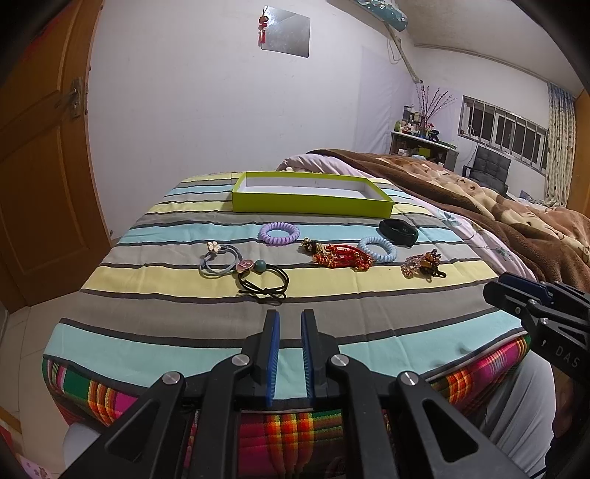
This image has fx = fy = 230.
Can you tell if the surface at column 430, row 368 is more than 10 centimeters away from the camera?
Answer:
yes
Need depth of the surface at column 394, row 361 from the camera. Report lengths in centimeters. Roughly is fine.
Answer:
approx. 15 centimeters
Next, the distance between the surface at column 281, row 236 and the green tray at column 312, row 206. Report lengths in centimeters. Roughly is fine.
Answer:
approx. 9 centimeters
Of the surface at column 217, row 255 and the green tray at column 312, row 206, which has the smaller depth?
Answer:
the surface at column 217, row 255
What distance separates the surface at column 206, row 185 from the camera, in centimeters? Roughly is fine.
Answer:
approx. 49 centimeters
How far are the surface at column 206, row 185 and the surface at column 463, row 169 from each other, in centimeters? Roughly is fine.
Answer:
approx. 246 centimeters
